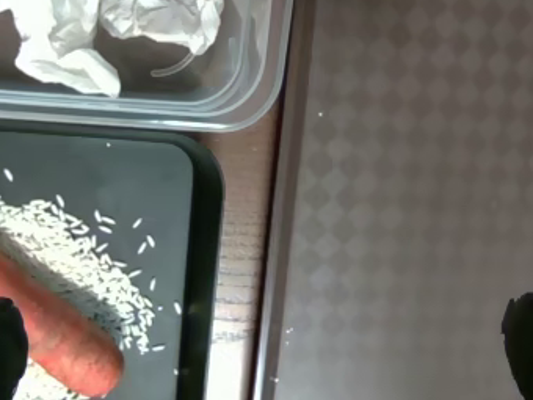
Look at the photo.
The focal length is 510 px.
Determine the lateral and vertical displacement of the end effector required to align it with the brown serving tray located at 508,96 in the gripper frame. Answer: Right by 14.0 cm, then down by 3.0 cm
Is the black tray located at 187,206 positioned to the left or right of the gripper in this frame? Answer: Left
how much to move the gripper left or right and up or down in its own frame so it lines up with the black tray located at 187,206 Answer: Left by 3.6 cm, then down by 6.8 cm
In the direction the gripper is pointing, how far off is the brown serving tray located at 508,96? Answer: 19.8 cm
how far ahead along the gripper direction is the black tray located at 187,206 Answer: 14.4 cm
